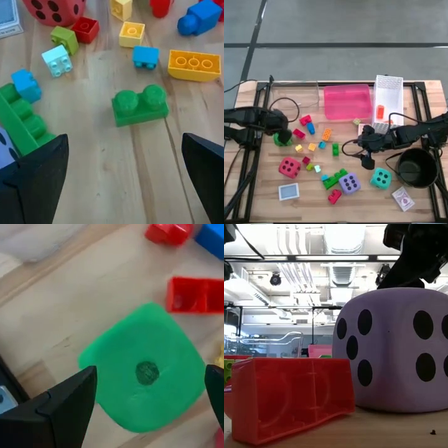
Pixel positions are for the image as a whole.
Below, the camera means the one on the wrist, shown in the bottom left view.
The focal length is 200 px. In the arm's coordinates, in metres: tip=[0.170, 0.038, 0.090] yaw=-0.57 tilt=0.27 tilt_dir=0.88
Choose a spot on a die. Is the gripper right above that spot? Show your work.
Die: at (145, 373)
Where the gripper would land: (147, 362)
Gap right in the image ≈ -0.002 m
Gap up in the image ≈ -0.008 m
Image right, in the arm's axes = (cos(yaw), sin(yaw)) = (cos(-0.57), sin(-0.57)) = (0.842, -0.540)
Image up, in the arm's axes = (-sin(yaw), cos(yaw)) = (0.540, 0.842)
Move = gap right × image right + gap up × image up = -0.002 × (0.842, -0.540) + (-0.008) × (0.540, 0.842) = (-0.006, -0.006) m
Goal = tip + move = (0.170, 0.038) + (-0.006, -0.006) = (0.164, 0.032) m
Distance to move = √((-0.006)² + (-0.006)²) = 0.008 m
Lined up (within 0.02 m)? 0.008 < 0.02, so yes
